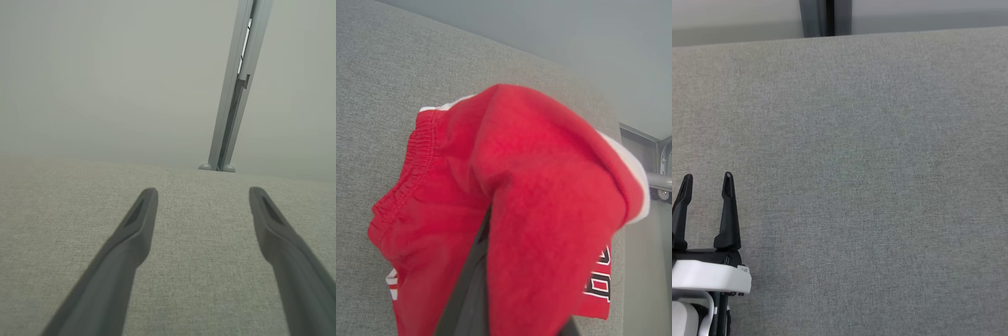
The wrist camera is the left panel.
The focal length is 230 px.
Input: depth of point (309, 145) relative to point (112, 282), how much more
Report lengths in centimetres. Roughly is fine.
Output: 57cm
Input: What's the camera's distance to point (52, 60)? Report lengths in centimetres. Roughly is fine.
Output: 59cm
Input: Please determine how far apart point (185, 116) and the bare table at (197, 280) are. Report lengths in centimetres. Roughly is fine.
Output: 49cm
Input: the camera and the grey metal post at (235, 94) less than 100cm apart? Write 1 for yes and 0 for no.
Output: 1
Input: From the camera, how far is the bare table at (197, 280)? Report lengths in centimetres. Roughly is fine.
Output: 19cm
